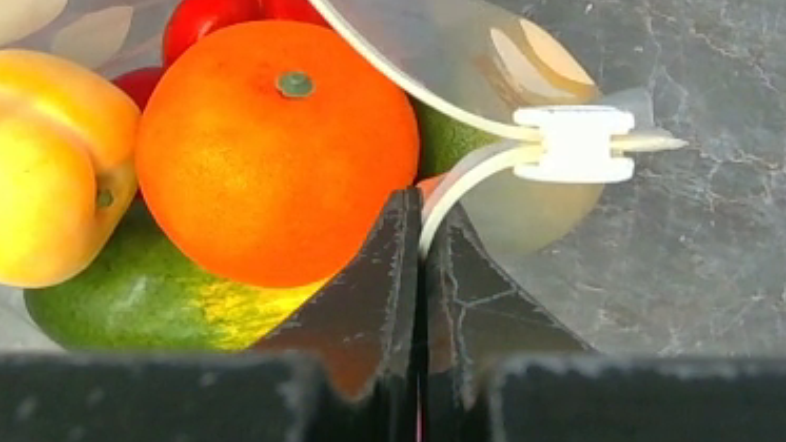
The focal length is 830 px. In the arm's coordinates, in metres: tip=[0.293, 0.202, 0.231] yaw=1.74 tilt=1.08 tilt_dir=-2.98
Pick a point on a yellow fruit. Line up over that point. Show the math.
Yellow fruit: at (3, 165)
Going straight down, the gripper lands at: (417, 239)
Gap right in the picture ≈ -0.103 m
Gap up in the picture ≈ 0.011 m
Picture right, in the arm's axes = (cos(yaw), sin(yaw)) = (cos(1.74), sin(1.74)) = (-0.168, 0.986)
Picture up, in the arm's axes = (-sin(yaw), cos(yaw)) = (-0.986, -0.168)
Move = gap right * picture right + gap up * picture up = -0.103 * (-0.168, 0.986) + 0.011 * (-0.986, -0.168) = (0.006, -0.103) m
Target = tip + move = (0.293, 0.202) + (0.006, -0.103) = (0.299, 0.099) m
Distance to move = sqrt(0.006^2 + (-0.103)^2) = 0.103 m
Lined up already (within 0.02 m)? 0.103 >= 0.02, so no
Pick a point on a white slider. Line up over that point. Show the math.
White slider: at (576, 139)
Going straight down, the gripper lands at: (417, 239)
Gap right in the picture ≈ 0.024 m
Gap up in the picture ≈ 0.007 m
Picture right, in the arm's axes = (cos(yaw), sin(yaw)) = (cos(1.74), sin(1.74)) = (-0.168, 0.986)
Picture up, in the arm's axes = (-sin(yaw), cos(yaw)) = (-0.986, -0.168)
Move = gap right * picture right + gap up * picture up = 0.024 * (-0.168, 0.986) + 0.007 * (-0.986, -0.168) = (-0.011, 0.022) m
Target = tip + move = (0.293, 0.202) + (-0.011, 0.022) = (0.282, 0.224) m
Distance to move = sqrt((-0.011)^2 + 0.022^2) = 0.025 m
Lined up already (within 0.02 m)? 0.025 >= 0.02, so no
